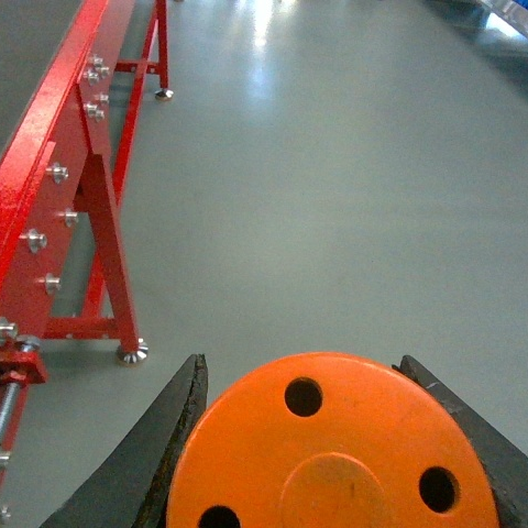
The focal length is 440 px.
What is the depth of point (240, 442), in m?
0.063
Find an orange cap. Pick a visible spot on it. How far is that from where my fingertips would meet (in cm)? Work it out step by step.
Where the fingertips would meet: pixel (294, 373), depth: about 10.1 cm
Orange cap: pixel (331, 451), depth: about 6.2 cm
Forward = object depth - fingertip depth = 6.2 - 10.1 = -3.9 cm
Right of the fingertips: about 0.2 cm
Down from the fingertips: about 0.2 cm
Total distance = sqrt(forward^2 + right^2 + down^2) = sqrt((-3.9)^2 + 0.2^2 + 0.2^2) = 3.9 cm
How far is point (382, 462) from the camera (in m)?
0.062
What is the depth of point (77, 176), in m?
0.506
